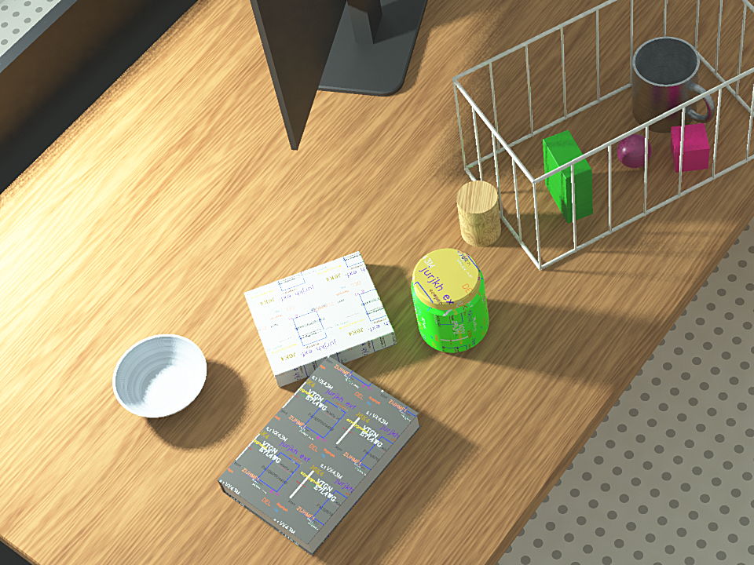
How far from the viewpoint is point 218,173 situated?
2.024 meters

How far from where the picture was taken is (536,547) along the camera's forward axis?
8.756 feet

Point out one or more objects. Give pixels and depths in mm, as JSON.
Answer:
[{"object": "box", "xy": [562, 180], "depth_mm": 1850}, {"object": "cylinder", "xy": [478, 213], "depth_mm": 1849}]

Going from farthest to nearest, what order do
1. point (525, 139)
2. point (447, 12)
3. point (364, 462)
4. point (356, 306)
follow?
point (447, 12)
point (525, 139)
point (356, 306)
point (364, 462)

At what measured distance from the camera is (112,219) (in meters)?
2.004

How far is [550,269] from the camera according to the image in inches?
73.80

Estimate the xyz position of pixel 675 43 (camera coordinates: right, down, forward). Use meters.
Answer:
(0.374, -0.299, 1.939)

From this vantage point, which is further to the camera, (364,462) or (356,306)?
(356,306)

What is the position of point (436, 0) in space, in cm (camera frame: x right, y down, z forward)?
(8.2, -39.1, 214.6)

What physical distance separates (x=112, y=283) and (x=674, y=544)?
1175 millimetres

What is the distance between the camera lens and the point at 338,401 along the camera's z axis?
1.774 m

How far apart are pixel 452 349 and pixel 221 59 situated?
58.7 centimetres

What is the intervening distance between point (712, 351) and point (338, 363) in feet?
4.027

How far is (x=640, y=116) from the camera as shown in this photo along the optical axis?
1.965 m

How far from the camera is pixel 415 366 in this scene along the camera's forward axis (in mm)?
1823

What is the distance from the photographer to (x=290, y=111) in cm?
186.7

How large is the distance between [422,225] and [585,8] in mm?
412
